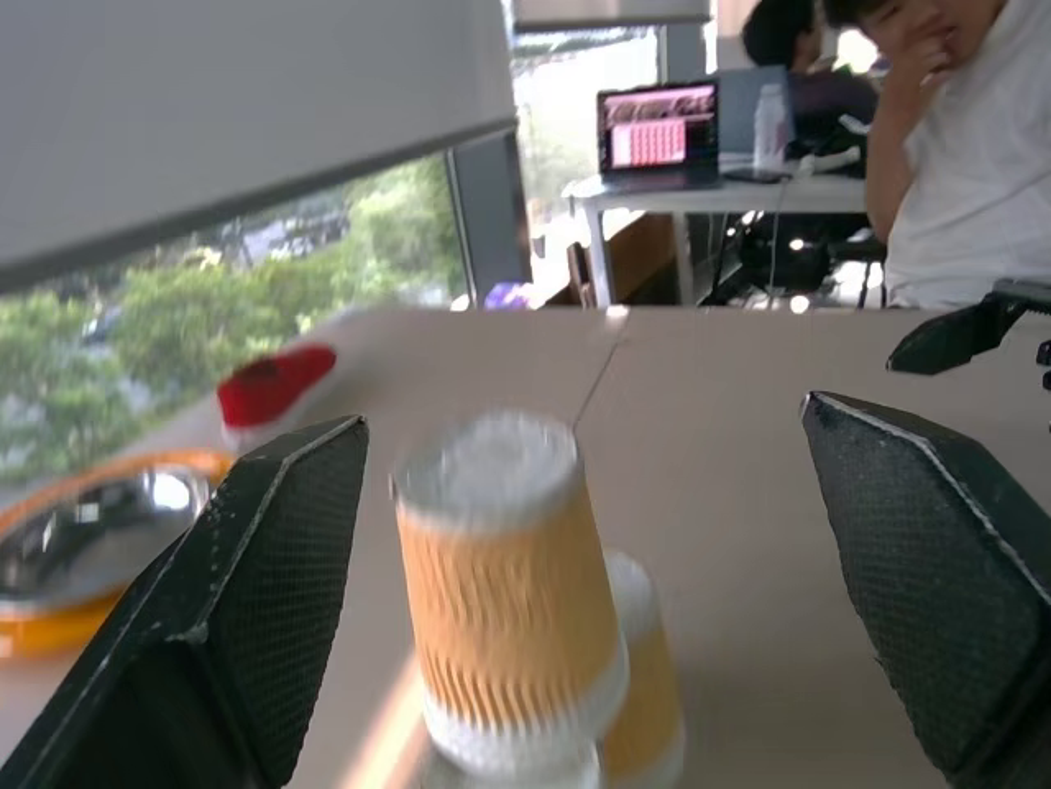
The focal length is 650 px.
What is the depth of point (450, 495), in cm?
16.8
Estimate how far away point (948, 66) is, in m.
0.91
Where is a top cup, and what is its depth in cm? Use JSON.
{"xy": [511, 610], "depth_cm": 16.8}
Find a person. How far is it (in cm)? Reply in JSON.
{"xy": [969, 147], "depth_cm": 92.8}
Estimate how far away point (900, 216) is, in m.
1.03
